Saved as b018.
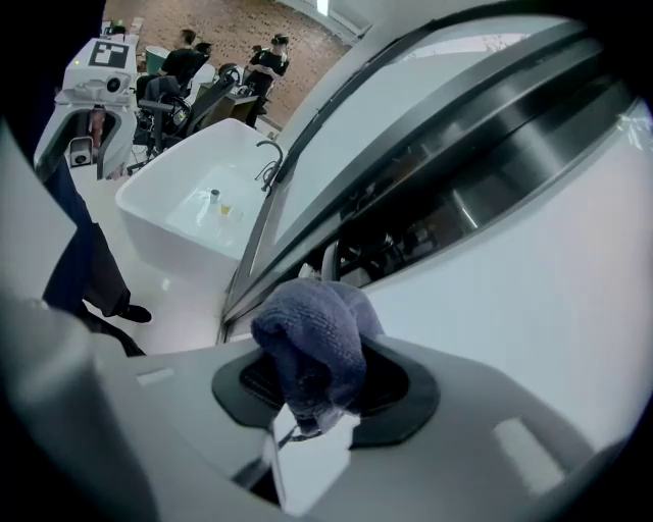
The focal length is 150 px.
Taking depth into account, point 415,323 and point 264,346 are 0.142 m apart.
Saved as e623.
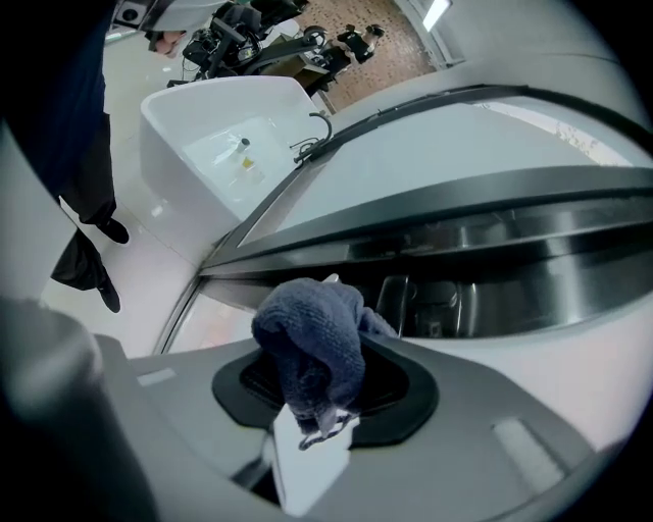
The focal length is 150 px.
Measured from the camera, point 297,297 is 0.075 m away.
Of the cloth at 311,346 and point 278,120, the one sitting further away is point 278,120.
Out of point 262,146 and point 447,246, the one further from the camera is point 262,146.
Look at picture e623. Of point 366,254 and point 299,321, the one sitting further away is point 366,254.
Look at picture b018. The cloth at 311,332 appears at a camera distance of 0.072 m.
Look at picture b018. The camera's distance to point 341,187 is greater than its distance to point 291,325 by 0.156 m.
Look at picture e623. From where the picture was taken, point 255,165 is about 1.016 m away.
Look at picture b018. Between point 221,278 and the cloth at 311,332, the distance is 0.863 m.
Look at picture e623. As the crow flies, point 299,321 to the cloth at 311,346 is 0.015 m.
